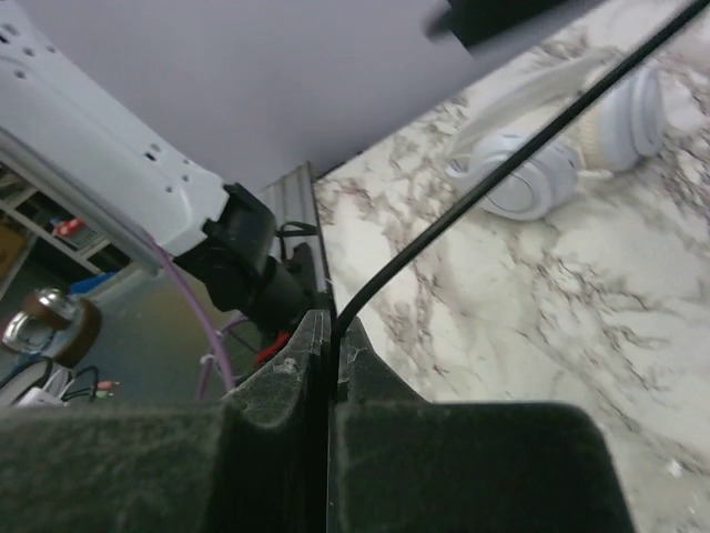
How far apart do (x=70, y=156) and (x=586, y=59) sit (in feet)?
1.54

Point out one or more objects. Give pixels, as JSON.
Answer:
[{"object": "cable", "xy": [444, 228]}]

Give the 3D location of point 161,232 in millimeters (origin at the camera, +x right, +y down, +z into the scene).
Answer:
(-158, -30, 348)

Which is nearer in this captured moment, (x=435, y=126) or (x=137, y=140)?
(x=137, y=140)

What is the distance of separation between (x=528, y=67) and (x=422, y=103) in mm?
156

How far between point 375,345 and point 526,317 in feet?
0.43

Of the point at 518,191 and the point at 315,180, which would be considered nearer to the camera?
the point at 518,191

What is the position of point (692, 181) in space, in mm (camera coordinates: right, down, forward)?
(252, -66, 324)

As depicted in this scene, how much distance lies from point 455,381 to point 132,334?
19.79 inches

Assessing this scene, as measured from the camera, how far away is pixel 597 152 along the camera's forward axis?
331 mm

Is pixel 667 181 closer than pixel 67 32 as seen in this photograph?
Yes

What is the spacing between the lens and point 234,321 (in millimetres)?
512

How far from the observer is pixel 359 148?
670mm

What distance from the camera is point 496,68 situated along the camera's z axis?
2.007 feet

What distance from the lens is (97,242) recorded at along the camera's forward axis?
7.280 feet

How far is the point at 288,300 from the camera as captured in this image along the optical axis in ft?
1.42

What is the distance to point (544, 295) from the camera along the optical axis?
0.33 m

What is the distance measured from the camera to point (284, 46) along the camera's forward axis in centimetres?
55.8
